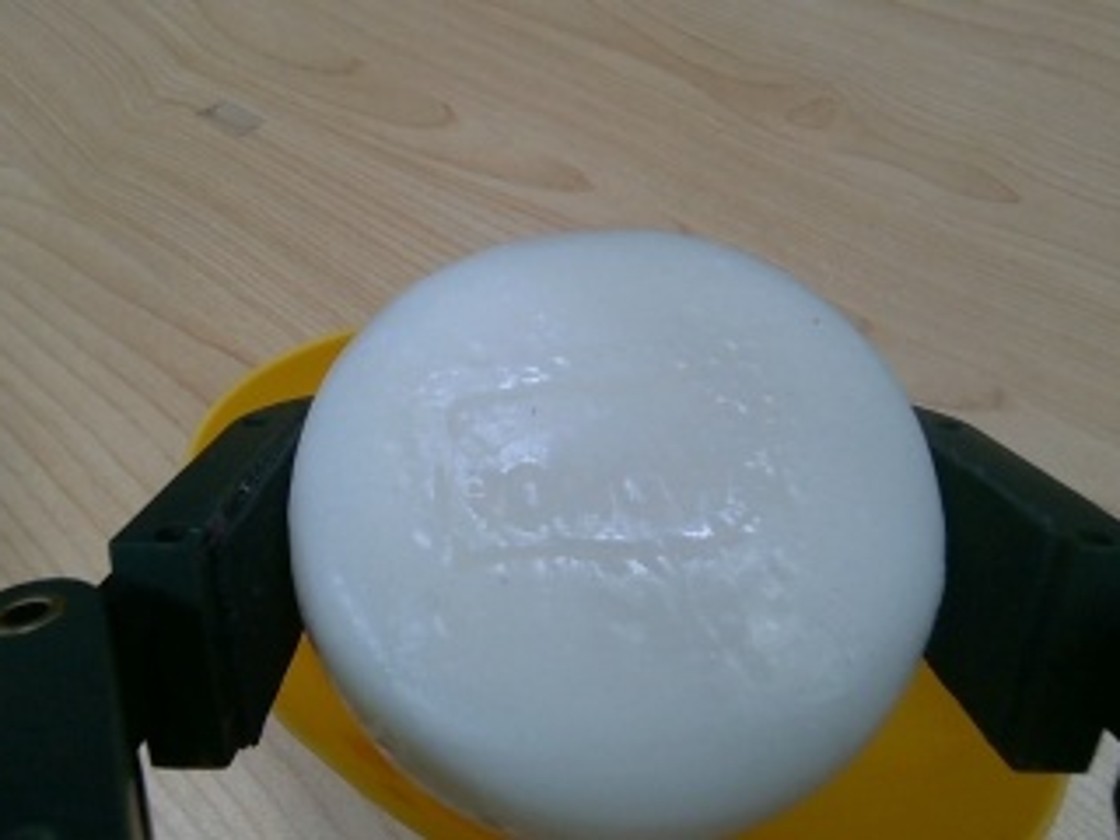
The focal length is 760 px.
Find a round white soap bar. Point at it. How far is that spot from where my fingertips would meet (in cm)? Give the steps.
Where the fingertips would meet: at (587, 464), depth ~ 11.2 cm
Round white soap bar: at (617, 505), depth ~ 6.9 cm
Ahead = object depth - fingertip depth = 6.9 - 11.2 = -4.3 cm
Right of the fingertips ~ -0.1 cm
Down from the fingertips ~ 0.1 cm
Total distance = sqrt(ahead**2 + right**2 + down**2) = sqrt((-4.3)**2 + (-0.1)**2 + 0.1**2) = 4.3 cm
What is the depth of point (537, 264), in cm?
8.3
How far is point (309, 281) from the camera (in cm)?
20.5
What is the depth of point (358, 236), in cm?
21.1
